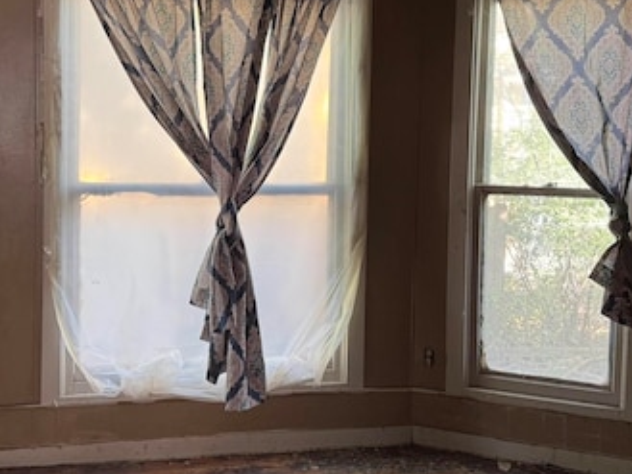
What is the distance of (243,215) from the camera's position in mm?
3797

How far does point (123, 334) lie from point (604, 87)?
7.35 ft

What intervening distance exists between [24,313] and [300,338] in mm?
1201

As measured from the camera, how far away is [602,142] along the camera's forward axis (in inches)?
141

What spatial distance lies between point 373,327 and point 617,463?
1.16m

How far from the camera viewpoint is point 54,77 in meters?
3.51

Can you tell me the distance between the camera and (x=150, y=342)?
3.74m

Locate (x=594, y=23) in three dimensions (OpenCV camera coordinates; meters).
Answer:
(1.13, -0.87, 3.58)

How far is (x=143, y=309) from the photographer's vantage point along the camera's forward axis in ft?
12.2

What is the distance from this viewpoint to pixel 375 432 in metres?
4.10

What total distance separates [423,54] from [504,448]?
5.86ft

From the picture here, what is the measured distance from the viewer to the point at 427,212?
3.99 metres

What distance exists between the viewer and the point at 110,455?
150 inches

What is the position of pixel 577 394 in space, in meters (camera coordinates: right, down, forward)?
(1.11, 0.67, 3.86)

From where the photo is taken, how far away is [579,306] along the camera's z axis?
12.6ft

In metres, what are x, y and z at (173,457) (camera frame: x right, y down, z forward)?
(-0.63, 0.96, 3.86)

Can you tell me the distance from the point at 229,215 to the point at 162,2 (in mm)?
927

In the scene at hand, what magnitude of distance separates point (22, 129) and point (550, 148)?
2.24 m
